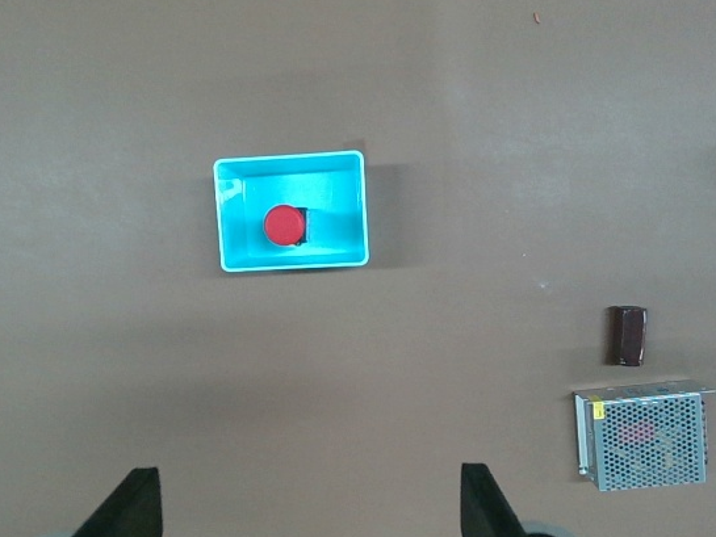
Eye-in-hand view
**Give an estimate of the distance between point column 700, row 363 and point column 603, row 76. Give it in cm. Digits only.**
32.6

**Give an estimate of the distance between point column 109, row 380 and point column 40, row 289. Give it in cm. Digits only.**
13.1

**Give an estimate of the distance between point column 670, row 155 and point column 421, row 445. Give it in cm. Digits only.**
41.2

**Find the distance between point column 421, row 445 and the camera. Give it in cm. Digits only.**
57.4

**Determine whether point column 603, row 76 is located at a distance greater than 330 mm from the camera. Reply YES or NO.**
YES

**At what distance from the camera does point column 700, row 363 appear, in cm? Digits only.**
55.7

